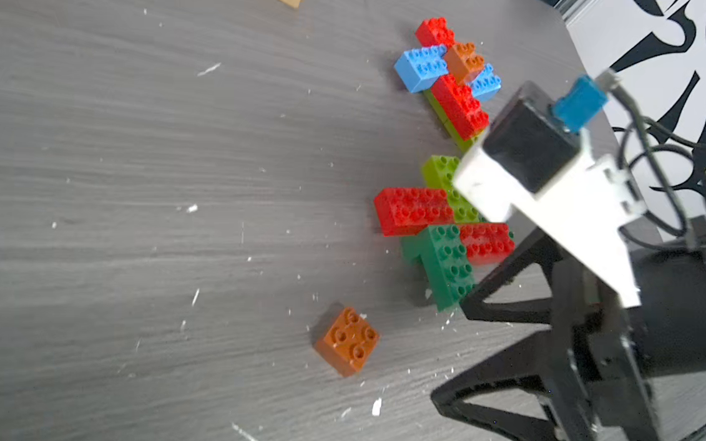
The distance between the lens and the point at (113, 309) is 239 mm.
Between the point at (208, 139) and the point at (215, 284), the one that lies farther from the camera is the point at (208, 139).
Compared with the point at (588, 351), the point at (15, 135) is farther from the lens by 100 mm.
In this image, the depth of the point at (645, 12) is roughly 752 mm.
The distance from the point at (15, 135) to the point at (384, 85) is 312 mm.
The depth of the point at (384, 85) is 455 mm.
